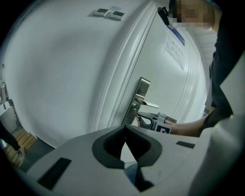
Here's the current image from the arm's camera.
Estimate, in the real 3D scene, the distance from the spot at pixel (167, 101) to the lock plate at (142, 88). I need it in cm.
about 28.7 centimetres
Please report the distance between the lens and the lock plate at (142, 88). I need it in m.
about 0.323 metres
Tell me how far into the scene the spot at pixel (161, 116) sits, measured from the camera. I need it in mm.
about 207 millimetres
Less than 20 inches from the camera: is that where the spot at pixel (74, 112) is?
yes
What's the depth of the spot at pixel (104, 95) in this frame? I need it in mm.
about 270 millimetres
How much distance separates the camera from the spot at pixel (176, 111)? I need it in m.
about 0.491 metres
